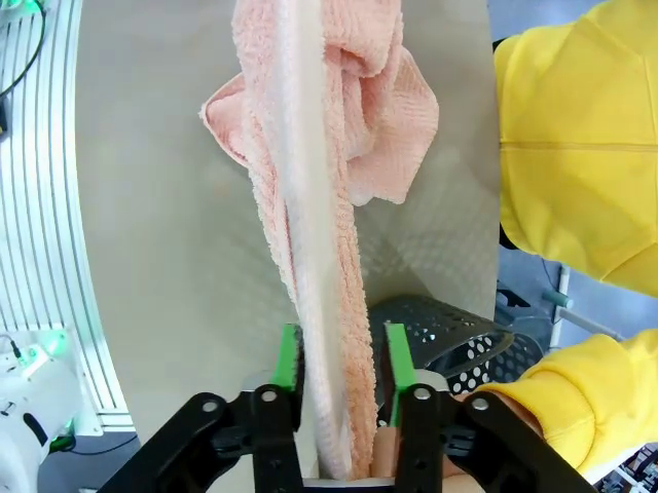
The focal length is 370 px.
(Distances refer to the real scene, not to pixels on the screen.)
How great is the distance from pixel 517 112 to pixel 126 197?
542 mm

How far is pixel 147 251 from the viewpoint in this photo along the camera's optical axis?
43.7 cm

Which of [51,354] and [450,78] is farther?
[51,354]

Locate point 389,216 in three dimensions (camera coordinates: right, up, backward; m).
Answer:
(0.079, 0.052, -0.501)

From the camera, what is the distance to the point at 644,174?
0.292m

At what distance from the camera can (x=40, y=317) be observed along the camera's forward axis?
1.771ft

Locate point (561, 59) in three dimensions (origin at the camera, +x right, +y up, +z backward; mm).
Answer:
(298, 252, -368)

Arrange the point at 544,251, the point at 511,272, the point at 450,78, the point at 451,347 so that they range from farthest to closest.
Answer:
1. the point at 511,272
2. the point at 544,251
3. the point at 450,78
4. the point at 451,347

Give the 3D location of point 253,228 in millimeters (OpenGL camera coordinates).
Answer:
(-97, 32, -463)

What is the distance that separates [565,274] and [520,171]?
1559 millimetres

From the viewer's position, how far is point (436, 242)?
0.526 m

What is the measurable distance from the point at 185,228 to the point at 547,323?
4.317ft

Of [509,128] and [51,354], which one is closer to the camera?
[509,128]

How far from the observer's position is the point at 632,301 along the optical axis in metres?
1.960

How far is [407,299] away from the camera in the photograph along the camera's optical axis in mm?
511

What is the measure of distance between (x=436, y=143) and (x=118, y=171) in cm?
42.5

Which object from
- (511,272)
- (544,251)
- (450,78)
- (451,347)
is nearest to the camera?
(451,347)

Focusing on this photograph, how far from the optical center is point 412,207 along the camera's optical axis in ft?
1.660

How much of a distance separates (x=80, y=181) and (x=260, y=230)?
0.250 meters

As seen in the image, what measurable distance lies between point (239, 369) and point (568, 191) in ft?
1.658

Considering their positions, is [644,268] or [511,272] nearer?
[644,268]

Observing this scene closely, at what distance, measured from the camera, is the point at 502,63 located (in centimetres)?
48.9

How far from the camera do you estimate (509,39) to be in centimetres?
49.7
